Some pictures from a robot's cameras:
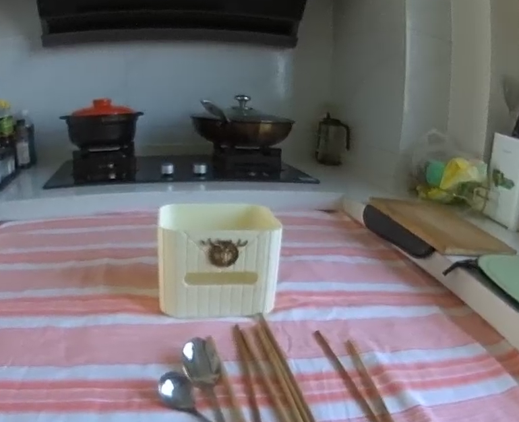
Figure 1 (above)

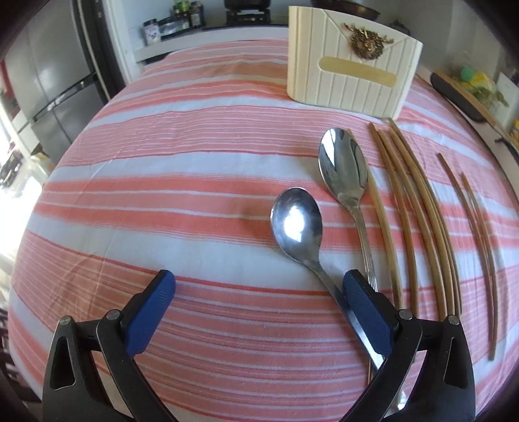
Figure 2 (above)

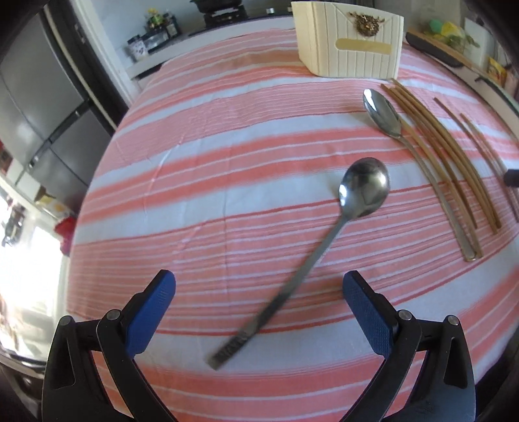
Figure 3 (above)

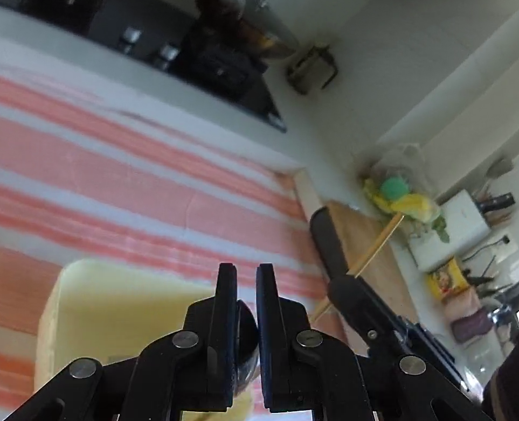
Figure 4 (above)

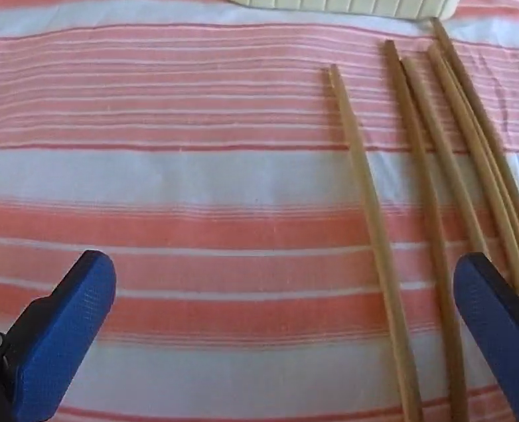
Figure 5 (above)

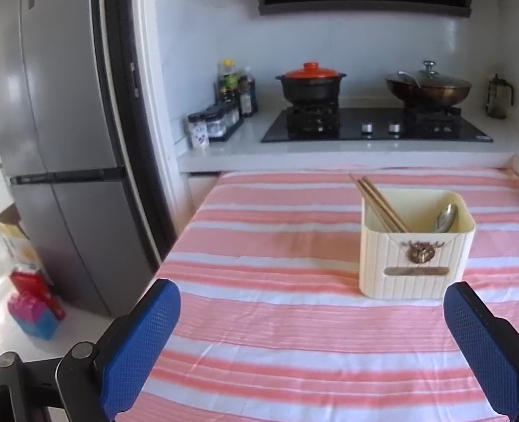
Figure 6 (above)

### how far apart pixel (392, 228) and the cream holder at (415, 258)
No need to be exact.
0.08 metres

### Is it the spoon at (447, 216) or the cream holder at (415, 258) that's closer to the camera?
The cream holder

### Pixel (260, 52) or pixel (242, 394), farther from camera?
Pixel (260, 52)

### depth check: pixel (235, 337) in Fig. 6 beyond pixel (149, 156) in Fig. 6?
No

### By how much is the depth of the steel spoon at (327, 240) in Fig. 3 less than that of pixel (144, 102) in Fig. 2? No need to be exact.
0.12 metres

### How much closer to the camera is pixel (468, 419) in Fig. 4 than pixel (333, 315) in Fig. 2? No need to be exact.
0.05 metres

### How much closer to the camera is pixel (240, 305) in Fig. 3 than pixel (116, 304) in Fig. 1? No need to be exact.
0.43 metres

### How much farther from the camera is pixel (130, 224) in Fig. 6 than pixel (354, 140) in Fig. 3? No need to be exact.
0.89 metres

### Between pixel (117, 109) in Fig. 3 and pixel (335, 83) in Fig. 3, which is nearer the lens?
Pixel (335, 83) in Fig. 3

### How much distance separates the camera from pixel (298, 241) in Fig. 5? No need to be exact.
0.16 metres

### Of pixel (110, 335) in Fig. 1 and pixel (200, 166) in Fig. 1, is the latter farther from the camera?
Yes

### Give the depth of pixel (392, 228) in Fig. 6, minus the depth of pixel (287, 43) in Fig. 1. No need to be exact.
-1.00 metres

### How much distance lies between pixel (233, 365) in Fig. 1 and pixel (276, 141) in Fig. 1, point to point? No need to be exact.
0.91 metres

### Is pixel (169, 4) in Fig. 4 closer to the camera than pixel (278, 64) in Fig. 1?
Yes

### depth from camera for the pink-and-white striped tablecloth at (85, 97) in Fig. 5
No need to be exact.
0.18 metres

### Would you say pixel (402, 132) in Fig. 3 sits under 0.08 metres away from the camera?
No

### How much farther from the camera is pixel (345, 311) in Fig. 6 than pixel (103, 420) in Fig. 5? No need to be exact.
0.31 metres

